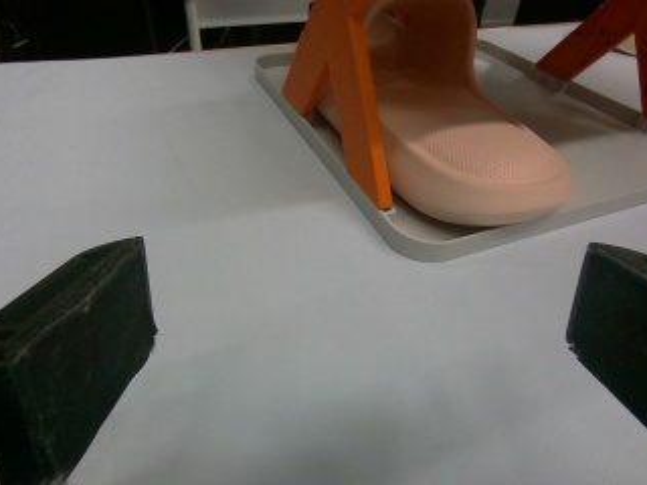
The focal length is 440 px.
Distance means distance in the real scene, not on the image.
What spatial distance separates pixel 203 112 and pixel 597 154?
10.52 inches

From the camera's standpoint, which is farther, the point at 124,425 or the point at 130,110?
the point at 130,110

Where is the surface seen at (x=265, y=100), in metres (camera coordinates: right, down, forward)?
(-0.043, -0.107, 0.330)

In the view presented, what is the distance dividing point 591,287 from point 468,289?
109mm

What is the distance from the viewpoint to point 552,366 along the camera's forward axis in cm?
16.5

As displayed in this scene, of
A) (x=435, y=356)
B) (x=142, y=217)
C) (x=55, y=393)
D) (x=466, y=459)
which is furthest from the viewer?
(x=142, y=217)

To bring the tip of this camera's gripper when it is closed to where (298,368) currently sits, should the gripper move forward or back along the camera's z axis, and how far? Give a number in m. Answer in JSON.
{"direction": "forward", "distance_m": 0.046}

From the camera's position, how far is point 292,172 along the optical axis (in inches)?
10.08

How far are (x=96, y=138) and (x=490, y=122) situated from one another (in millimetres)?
236

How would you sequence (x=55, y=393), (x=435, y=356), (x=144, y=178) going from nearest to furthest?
(x=55, y=393), (x=435, y=356), (x=144, y=178)

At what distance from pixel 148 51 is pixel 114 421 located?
1.676m

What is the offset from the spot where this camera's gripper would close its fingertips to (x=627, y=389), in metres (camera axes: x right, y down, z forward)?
(0.046, 0.019, -0.035)

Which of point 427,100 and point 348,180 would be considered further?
point 427,100

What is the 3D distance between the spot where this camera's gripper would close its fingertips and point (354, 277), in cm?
8.2

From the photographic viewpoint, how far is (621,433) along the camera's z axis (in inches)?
5.77

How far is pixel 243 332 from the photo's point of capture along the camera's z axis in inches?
6.68

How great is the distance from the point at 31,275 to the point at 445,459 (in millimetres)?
179

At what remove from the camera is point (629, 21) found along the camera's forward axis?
1.006ft

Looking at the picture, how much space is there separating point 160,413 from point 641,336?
5.30 inches

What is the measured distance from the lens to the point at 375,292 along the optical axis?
0.189 metres

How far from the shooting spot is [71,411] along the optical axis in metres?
0.065

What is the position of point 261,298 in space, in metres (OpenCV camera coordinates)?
(-0.026, 0.023, 0.184)

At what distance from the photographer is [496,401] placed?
153 millimetres

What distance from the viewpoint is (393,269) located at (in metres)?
0.200

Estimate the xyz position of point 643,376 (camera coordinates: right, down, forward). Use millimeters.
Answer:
(55, 23, 75)

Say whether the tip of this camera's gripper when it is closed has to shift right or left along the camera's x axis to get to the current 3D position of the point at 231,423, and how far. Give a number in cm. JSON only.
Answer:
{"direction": "left", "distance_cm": 3.9}

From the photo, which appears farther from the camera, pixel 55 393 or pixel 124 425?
pixel 124 425
